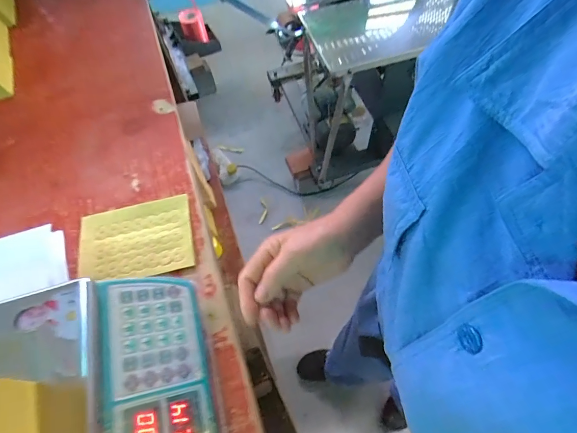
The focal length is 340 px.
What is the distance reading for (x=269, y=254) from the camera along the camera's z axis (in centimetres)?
35.8

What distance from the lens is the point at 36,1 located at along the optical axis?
2.587 ft

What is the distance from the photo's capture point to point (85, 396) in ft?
1.070

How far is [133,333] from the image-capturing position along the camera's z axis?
14.56 inches

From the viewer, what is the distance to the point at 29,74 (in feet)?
2.116

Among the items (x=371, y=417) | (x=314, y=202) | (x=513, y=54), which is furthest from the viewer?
(x=314, y=202)

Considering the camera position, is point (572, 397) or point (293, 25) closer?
point (572, 397)

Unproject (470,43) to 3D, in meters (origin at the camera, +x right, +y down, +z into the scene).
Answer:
(0.115, -0.110, 0.218)

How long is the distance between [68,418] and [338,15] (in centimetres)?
129.8

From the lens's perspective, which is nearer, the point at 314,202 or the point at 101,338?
the point at 101,338

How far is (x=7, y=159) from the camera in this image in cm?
58.5

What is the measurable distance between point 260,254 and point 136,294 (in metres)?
0.157

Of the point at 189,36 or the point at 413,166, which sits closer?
the point at 413,166

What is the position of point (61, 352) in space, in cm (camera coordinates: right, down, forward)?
(-22.0, 13.1, 33.3)

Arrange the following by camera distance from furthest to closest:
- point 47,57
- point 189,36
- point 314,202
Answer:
point 189,36
point 314,202
point 47,57

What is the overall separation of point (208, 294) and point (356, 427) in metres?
0.996

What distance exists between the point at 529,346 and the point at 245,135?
166.4 centimetres

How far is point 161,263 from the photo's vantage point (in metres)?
0.474

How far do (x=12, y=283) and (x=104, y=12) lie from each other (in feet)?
2.199

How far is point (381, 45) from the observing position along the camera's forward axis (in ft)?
4.646

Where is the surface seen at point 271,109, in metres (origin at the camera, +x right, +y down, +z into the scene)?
(-0.083, -0.533, 1.714)

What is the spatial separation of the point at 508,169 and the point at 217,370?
36.3cm

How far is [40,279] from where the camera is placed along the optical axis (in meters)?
0.454
